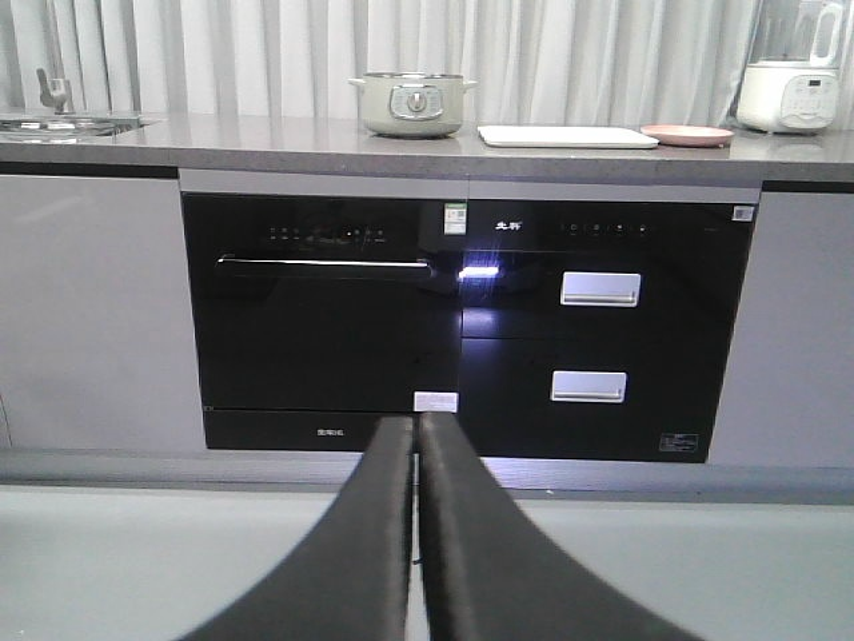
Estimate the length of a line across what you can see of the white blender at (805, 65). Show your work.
Physical size ≈ 22.9 cm
Endpoints: (749, 59), (836, 69)
Size in the image = √((836 − 749)² + (69 − 59)²) = 88 px
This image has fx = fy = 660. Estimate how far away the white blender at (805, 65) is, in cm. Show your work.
Distance = focal length × physical size ÷ size in the image = 660 × 22.9 ÷ 88 = 171.7 cm
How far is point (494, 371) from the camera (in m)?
1.489
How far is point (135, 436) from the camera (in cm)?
155.4
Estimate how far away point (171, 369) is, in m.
1.485
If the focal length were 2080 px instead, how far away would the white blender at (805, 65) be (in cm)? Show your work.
Distance = focal length × physical size ÷ size in the image = 2080 × 22.9 ÷ 88 = 541.3 cm
